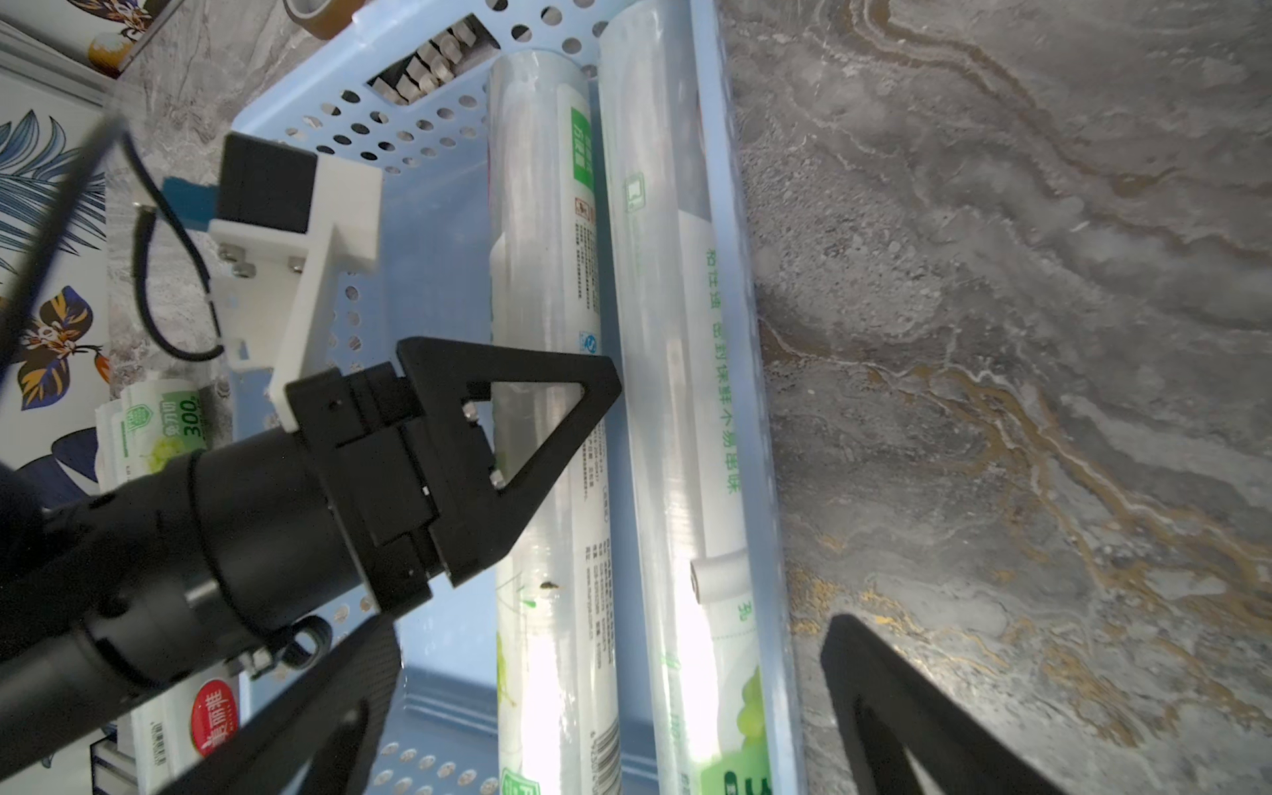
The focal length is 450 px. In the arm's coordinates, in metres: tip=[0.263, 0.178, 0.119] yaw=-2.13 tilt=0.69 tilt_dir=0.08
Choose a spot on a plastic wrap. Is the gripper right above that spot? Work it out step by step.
Plastic wrap: pixel (554, 581)
Where the gripper would land: (704, 564)
Offset right in the image ≈ -0.055 m
Offset up in the image ≈ -0.011 m
Image right, in the arm's axes = (cos(yaw), sin(yaw)) = (cos(-2.13), sin(-2.13)) = (-0.531, -0.848)
Image up, in the arm's axes = (-sin(yaw), cos(yaw)) = (0.848, -0.531)
Move = offset right * image right + offset up * image up = -0.055 * (-0.531, -0.848) + (-0.011) * (0.848, -0.531) = (0.020, 0.052) m
Goal = tip + move = (0.263, 0.178) + (0.020, 0.052) = (0.283, 0.230) m
Distance to move = sqrt(0.020^2 + 0.052^2) = 0.056 m
Lined up (within 0.02 m)? 0.056 >= 0.02, so no
